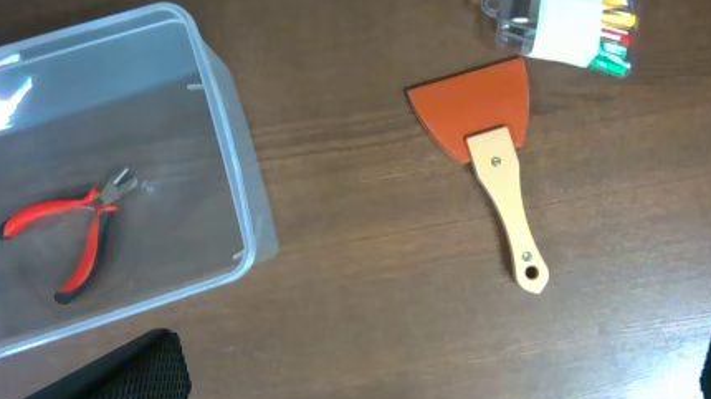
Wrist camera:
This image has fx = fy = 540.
Q1. In tool terms, how much left/right and up/down until the tool tip points at the container located at <564, 15>? I need it in cm. No need to be exact.
A1. right 10cm; up 0cm

Q2. What's the approach distance from the fingertips to the container located at <564, 15>? I need it in cm. No need to be exact.
A2. approx. 36cm

Q3. What is the distance that the fingertips are from the orange scraper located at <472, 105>? I need it in cm. No need to be exact.
A3. approx. 35cm

